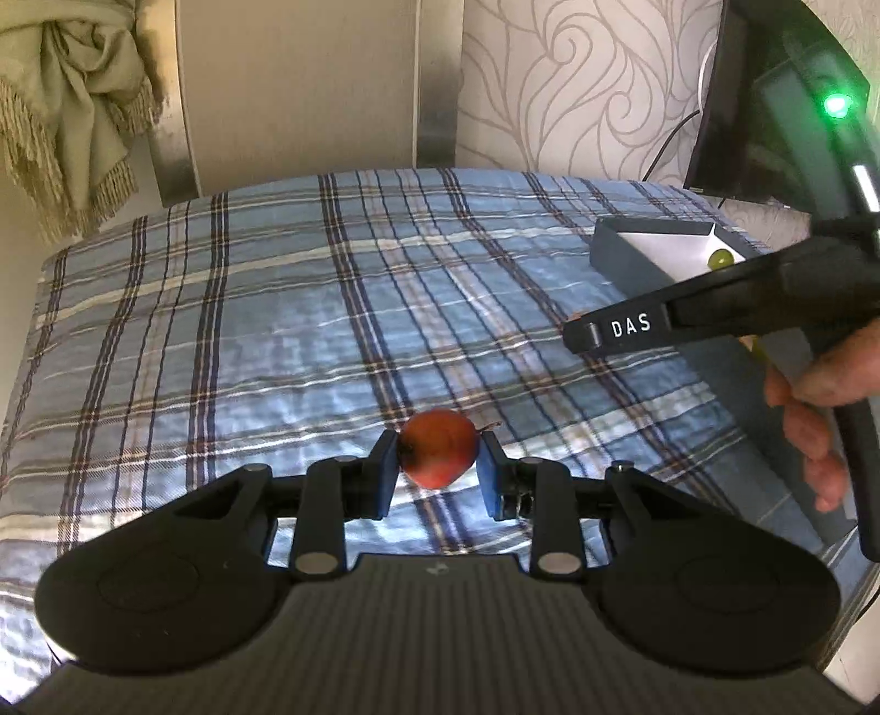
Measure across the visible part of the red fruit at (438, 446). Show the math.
Actual size ≈ 2.9 cm
Opposite edges: (438, 408), (438, 489)
Size in the image = 489 − 408 = 81 px
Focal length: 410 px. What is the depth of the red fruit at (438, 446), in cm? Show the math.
Depth = focal length × actual size ÷ size in the image = 410 × 2.9 ÷ 81 = 14.7 cm
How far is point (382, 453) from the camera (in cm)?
11.6
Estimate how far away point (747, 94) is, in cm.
49.5
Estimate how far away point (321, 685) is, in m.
0.036
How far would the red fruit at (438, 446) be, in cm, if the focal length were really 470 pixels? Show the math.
Depth = focal length × actual size ÷ size in the image = 470 × 2.9 ÷ 81 = 16.8 cm
